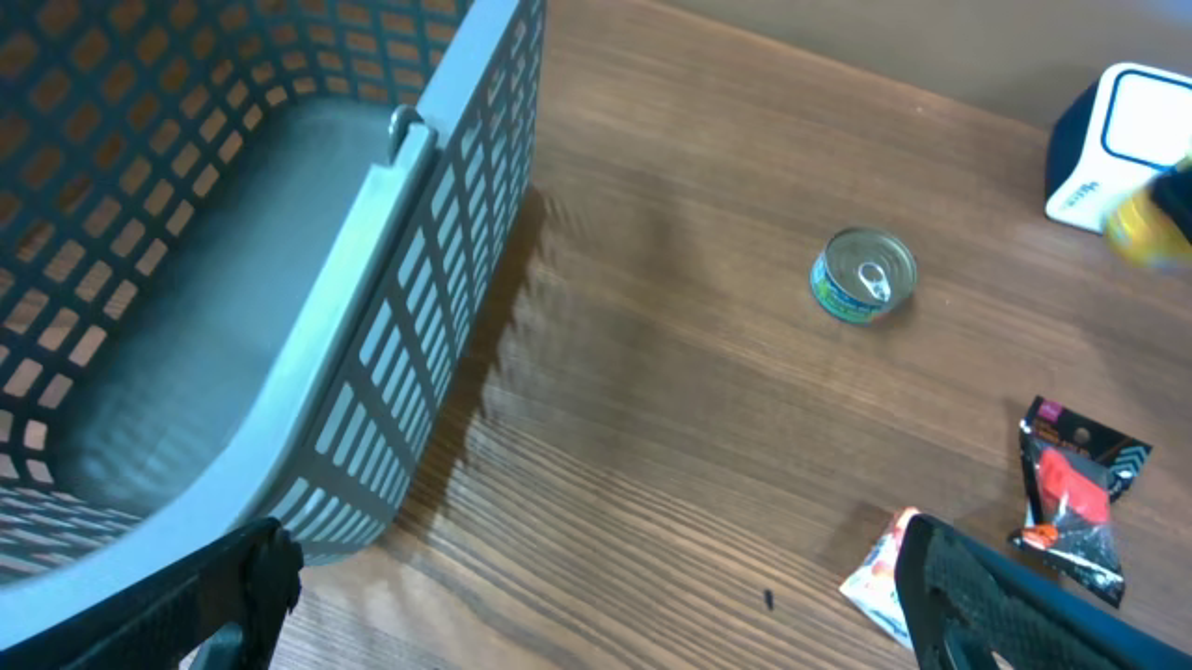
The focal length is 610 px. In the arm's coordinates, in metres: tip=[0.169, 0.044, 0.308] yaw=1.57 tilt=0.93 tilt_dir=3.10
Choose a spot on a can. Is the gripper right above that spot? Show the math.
Can: at (863, 270)
Spot straight below the gripper: (566, 619)
Offset right in the image ≈ 0.227 m
Offset up in the image ≈ 0.253 m
Image right, in the arm's axes = (cos(yaw), sin(yaw)) = (cos(1.57), sin(1.57)) = (0.001, 1.000)
Image up, in the arm's axes = (-sin(yaw), cos(yaw)) = (-1.000, 0.001)
Move = offset right × image right + offset up × image up = 0.227 × (0.001, 1.000) + 0.253 × (-1.000, 0.001) = (-0.253, 0.227) m
Target = tip + move = (0.169, 0.044) + (-0.253, 0.227) = (-0.084, 0.271) m
Length of the move = √((-0.253)² + 0.227²) = 0.340 m
Lined up (within 0.02 m)? 0.340 ≥ 0.02, so no
